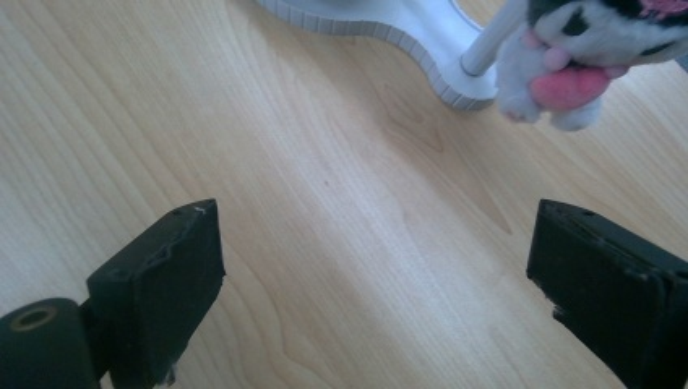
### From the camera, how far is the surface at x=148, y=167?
Estimated at 216 mm.

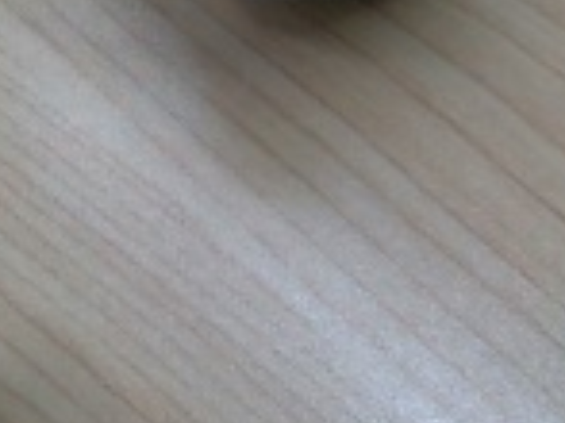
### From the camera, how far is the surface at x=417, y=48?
Estimated at 124 mm.

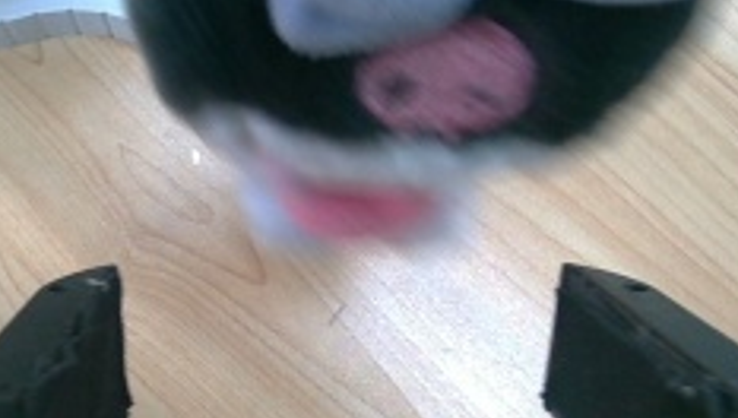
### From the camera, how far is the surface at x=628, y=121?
Estimated at 244 mm.

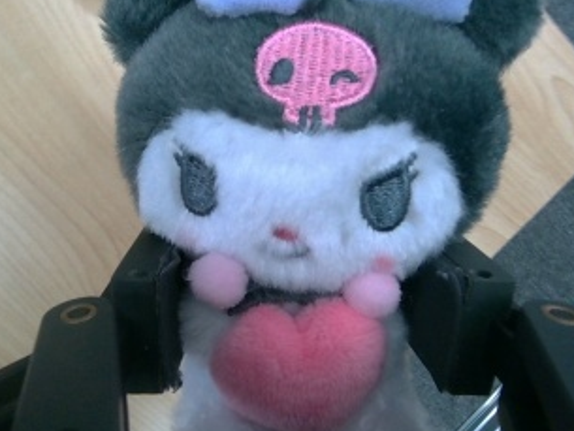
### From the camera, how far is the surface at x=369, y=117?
Estimated at 67 mm.

